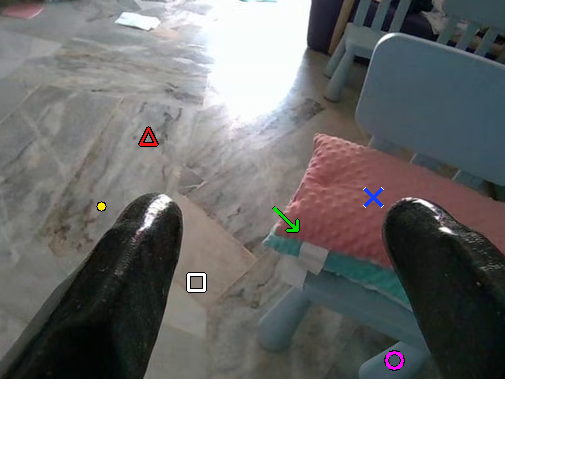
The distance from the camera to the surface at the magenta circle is 71.6 cm.
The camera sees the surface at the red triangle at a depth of 128.6 cm.
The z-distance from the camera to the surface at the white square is 92.3 cm.
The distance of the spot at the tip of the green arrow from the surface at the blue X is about 13.9 cm.
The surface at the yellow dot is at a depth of 103.5 cm.
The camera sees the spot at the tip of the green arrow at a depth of 58.4 cm.
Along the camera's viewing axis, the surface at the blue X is 57.6 cm out.
